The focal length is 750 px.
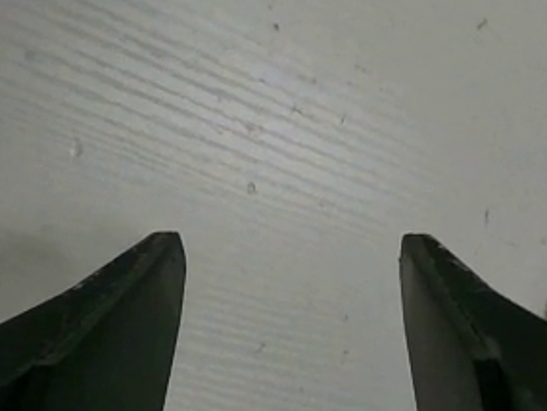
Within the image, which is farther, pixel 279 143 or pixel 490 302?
pixel 279 143

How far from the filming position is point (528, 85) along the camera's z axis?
0.844 feet

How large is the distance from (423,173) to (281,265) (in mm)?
57

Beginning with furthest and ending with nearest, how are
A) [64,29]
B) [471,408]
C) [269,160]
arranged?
[269,160], [64,29], [471,408]

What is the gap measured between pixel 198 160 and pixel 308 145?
3.4cm

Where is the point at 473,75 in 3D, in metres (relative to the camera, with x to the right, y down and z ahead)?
(0.067, -0.043, 0.244)

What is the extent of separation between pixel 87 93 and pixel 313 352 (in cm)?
9.9

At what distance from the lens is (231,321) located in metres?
0.210

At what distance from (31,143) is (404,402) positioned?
0.460ft

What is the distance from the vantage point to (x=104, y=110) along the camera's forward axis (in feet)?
0.618

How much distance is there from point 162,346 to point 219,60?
0.301 ft

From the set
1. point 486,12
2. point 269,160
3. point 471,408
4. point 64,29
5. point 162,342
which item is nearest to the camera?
point 471,408

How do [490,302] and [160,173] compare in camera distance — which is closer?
[490,302]

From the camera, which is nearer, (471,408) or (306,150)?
(471,408)

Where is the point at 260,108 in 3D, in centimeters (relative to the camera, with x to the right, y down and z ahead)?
(-0.3, -2.7, 20.9)

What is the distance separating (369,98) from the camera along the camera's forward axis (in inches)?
8.89

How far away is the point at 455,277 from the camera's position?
4.49 inches

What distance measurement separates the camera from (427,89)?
0.774ft

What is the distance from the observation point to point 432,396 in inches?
4.56

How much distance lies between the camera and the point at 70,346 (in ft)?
0.300

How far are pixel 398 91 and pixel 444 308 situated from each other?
138mm

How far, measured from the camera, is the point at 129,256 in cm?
13.2

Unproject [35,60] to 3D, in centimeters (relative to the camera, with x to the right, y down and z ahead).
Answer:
(-5.6, -3.5, 18.0)
